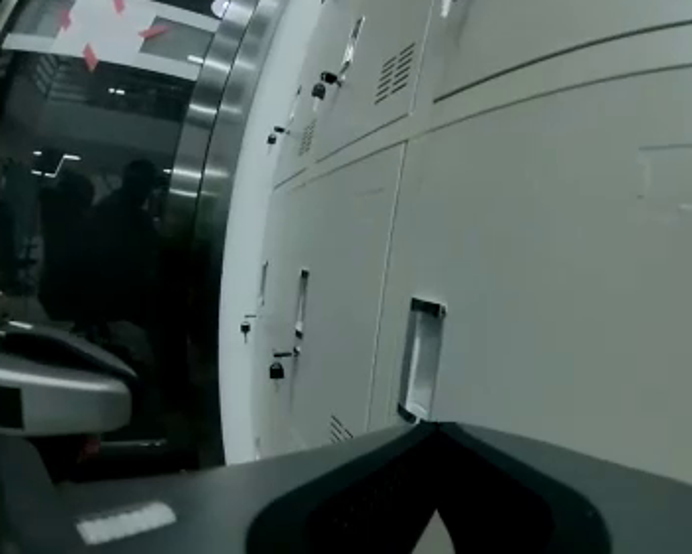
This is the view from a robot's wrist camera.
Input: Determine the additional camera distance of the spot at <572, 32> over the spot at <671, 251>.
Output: It's 4.3 centimeters deeper.
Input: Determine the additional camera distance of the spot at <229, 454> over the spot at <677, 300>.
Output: It's 72.6 centimeters deeper.
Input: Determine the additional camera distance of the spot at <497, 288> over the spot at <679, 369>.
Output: It's 9.6 centimeters deeper.
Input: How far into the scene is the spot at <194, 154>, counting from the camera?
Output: 76.2 centimeters, roughly.
